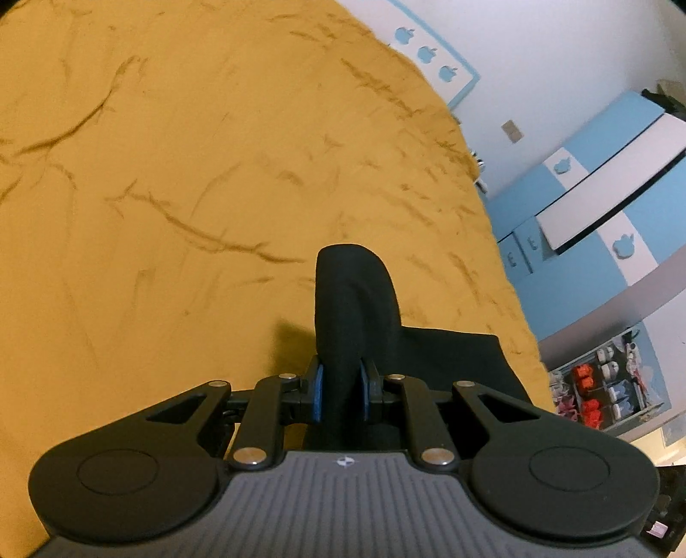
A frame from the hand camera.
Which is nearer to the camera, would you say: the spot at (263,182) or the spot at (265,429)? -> the spot at (265,429)
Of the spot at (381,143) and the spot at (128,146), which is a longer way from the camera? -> the spot at (381,143)
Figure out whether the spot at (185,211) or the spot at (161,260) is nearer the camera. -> the spot at (161,260)
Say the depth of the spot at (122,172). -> 21.7 centimetres
